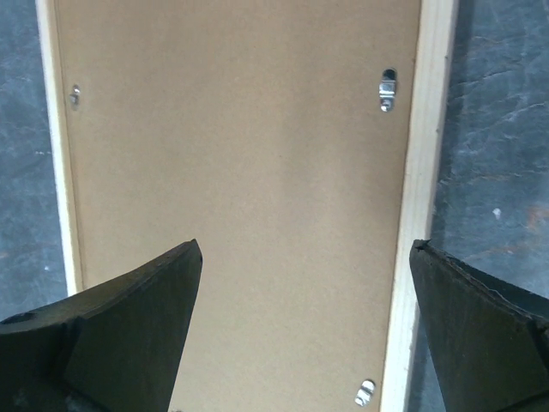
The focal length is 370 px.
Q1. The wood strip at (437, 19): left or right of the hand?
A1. right

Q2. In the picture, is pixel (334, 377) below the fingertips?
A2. yes

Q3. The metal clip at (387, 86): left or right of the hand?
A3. right

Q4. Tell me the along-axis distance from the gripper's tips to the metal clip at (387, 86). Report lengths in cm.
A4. around 10.8 cm

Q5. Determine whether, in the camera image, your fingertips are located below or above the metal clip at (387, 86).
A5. below

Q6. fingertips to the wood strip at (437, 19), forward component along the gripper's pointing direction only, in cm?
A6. around 11.8 cm

